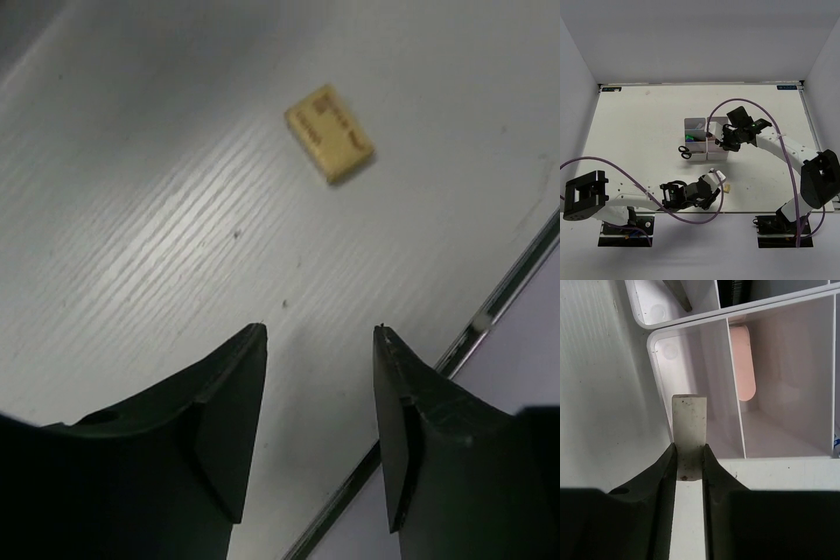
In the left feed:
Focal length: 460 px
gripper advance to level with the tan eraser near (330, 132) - 3.1 in
